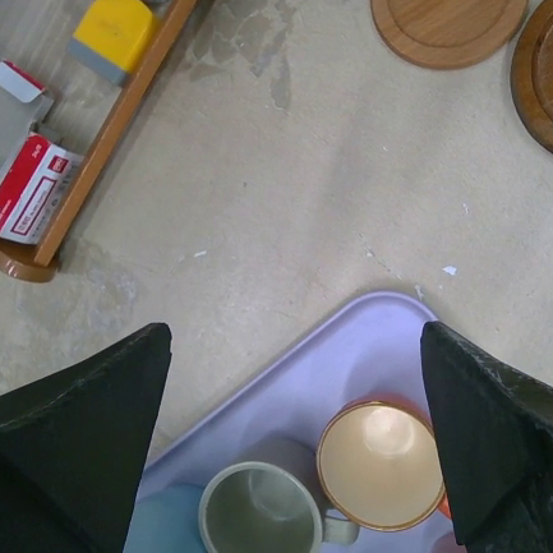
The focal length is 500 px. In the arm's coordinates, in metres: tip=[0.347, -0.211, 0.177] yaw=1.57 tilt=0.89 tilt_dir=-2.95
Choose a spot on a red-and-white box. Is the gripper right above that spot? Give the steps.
Red-and-white box: at (28, 185)
Going straight down, the gripper lands at: (363, 302)
Offset right in the image ≈ -0.201 m
Offset up in the image ≈ 0.071 m
Image right, in the arm's axes = (cos(yaw), sin(yaw)) = (cos(1.57), sin(1.57)) = (0.001, 1.000)
Image up, in the arm's axes = (-sin(yaw), cos(yaw)) = (-1.000, 0.001)
Move = offset right × image right + offset up × image up = -0.201 × (0.001, 1.000) + 0.071 × (-1.000, 0.001) = (-0.071, -0.201) m
New position = tip + move = (0.347, -0.211) + (-0.071, -0.201) = (0.276, -0.412) m
Length of the move = √((-0.071)² + (-0.201)²) = 0.213 m
Lined up (within 0.02 m)? 0.213 ≥ 0.02, so no
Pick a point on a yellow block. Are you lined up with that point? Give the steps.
Yellow block: at (115, 32)
Going straight down, the gripper lands at: (363, 302)
Offset right in the image ≈ -0.151 m
Offset up in the image ≈ 0.166 m
Image right, in the arm's axes = (cos(yaw), sin(yaw)) = (cos(1.57), sin(1.57)) = (0.001, 1.000)
Image up, in the arm's axes = (-sin(yaw), cos(yaw)) = (-1.000, 0.001)
Move = offset right × image right + offset up × image up = -0.151 × (0.001, 1.000) + 0.166 × (-1.000, 0.001) = (-0.166, -0.151) m
New position = tip + move = (0.347, -0.211) + (-0.166, -0.151) = (0.181, -0.362) m
Length of the move = √((-0.166)² + (-0.151)²) = 0.224 m
Lined up (within 0.02 m)? 0.224 ≥ 0.02, so no
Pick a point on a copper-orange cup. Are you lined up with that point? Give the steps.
Copper-orange cup: at (381, 465)
Going straight down, the gripper lands at: (363, 302)
Offset right in the image ≈ 0.011 m
Offset up in the image ≈ -0.088 m
Image right, in the arm's axes = (cos(yaw), sin(yaw)) = (cos(1.57), sin(1.57)) = (0.001, 1.000)
Image up, in the arm's axes = (-sin(yaw), cos(yaw)) = (-1.000, 0.001)
Move = offset right × image right + offset up × image up = 0.011 × (0.001, 1.000) + (-0.088) × (-1.000, 0.001) = (0.088, 0.011) m
New position = tip + move = (0.347, -0.211) + (0.088, 0.011) = (0.435, -0.200) m
Length of the move = √(0.088² + 0.011²) = 0.089 m
Lined up (within 0.02 m)? 0.089 ≥ 0.02, so no
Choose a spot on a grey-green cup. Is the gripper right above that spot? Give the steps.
Grey-green cup: at (262, 511)
Going straight down, the gripper lands at: (363, 302)
Offset right in the image ≈ -0.063 m
Offset up in the image ≈ -0.128 m
Image right, in the arm's axes = (cos(yaw), sin(yaw)) = (cos(1.57), sin(1.57)) = (0.001, 1.000)
Image up, in the arm's axes = (-sin(yaw), cos(yaw)) = (-1.000, 0.001)
Move = offset right × image right + offset up × image up = -0.063 × (0.001, 1.000) + (-0.128) × (-1.000, 0.001) = (0.128, -0.063) m
New position = tip + move = (0.347, -0.211) + (0.128, -0.063) = (0.475, -0.274) m
Length of the move = √(0.128² + (-0.063)²) = 0.143 m
Lined up (within 0.02 m)? 0.143 ≥ 0.02, so no
